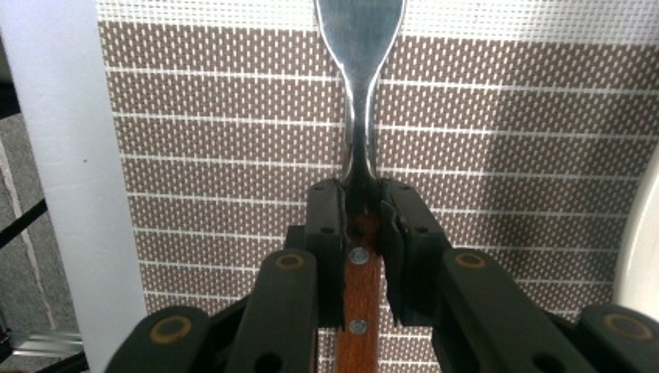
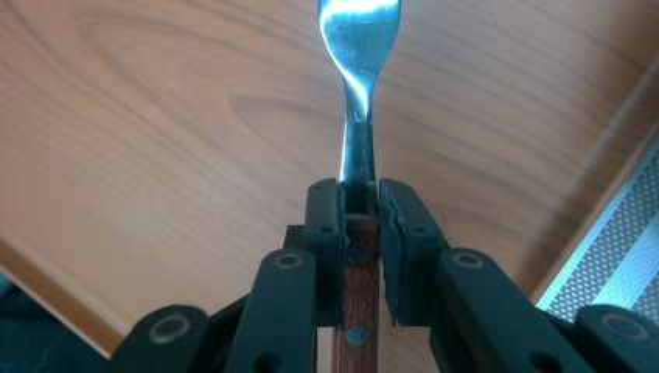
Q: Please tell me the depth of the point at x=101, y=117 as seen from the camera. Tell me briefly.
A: From the viewpoint of this photo, the point at x=101, y=117 is 18.3 cm away.
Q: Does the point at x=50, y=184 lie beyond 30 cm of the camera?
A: No.
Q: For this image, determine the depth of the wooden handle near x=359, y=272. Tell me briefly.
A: In camera coordinates, the wooden handle near x=359, y=272 has a depth of 9.0 cm.
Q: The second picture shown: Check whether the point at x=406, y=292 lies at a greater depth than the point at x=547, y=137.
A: No.
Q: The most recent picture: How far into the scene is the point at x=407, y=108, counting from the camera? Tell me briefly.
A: The point at x=407, y=108 appears at a camera distance of 14.3 cm.
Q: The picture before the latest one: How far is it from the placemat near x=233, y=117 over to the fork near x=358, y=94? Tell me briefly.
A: The Euclidean distance from the placemat near x=233, y=117 to the fork near x=358, y=94 measures 4.2 cm.
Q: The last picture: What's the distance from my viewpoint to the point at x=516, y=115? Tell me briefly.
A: The point at x=516, y=115 sits 13.2 cm from the camera.
